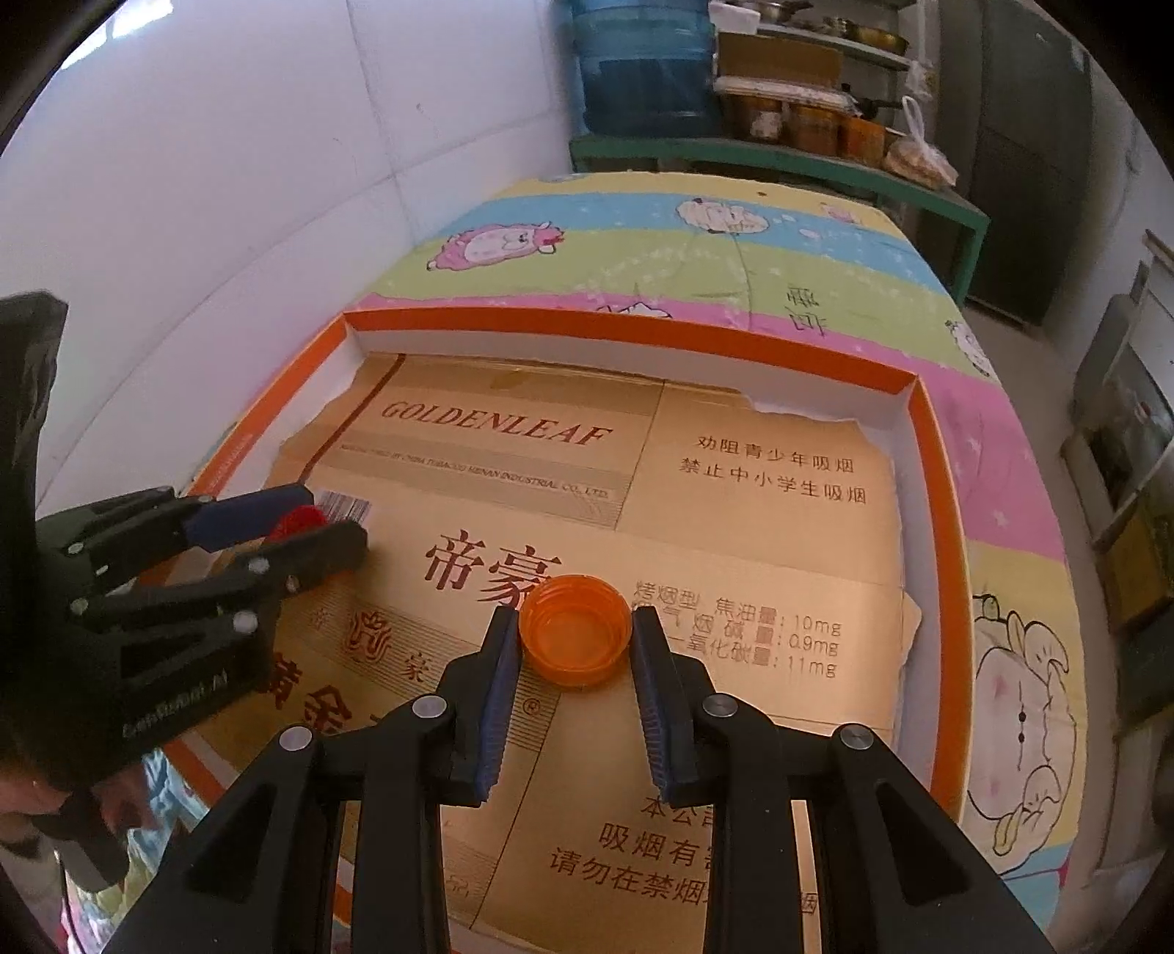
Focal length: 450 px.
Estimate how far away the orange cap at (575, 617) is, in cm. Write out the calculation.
Real span ≈ 3.1 cm
Endpoints: (575, 574), (575, 687)
Span in the image = 687 - 574 = 113 px
Depth = focal length · real span / span in the image = 450 · 3.1 / 113 = 12.3 cm
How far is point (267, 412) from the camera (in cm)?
19.1
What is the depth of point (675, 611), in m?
0.13
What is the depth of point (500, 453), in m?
0.18
